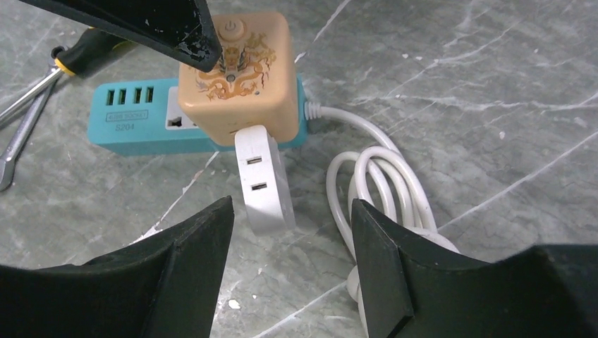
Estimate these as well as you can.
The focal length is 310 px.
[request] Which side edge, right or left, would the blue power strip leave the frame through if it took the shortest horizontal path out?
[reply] left
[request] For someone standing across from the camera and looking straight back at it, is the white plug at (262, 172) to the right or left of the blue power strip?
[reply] left
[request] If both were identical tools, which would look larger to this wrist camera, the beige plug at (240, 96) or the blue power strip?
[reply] the beige plug
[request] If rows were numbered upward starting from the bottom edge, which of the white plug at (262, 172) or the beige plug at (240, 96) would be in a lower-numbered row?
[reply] the white plug
